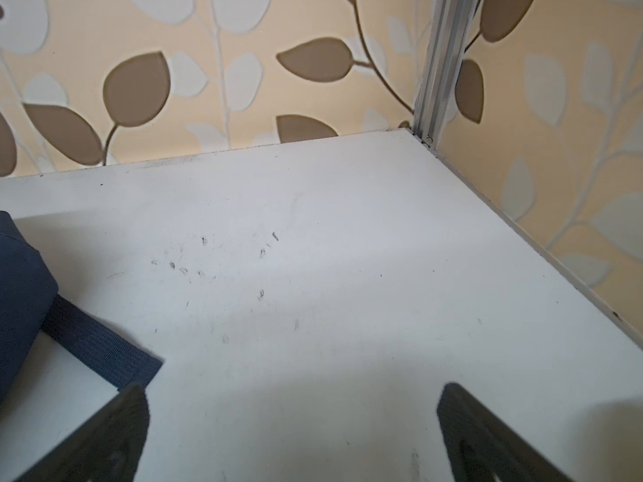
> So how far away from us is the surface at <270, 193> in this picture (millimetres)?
363 millimetres
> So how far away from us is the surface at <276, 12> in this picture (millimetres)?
395 millimetres
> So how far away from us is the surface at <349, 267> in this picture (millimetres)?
274 millimetres
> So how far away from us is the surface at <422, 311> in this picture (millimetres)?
242 millimetres
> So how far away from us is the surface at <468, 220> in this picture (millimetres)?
332 millimetres
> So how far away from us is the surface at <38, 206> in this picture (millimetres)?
347 millimetres
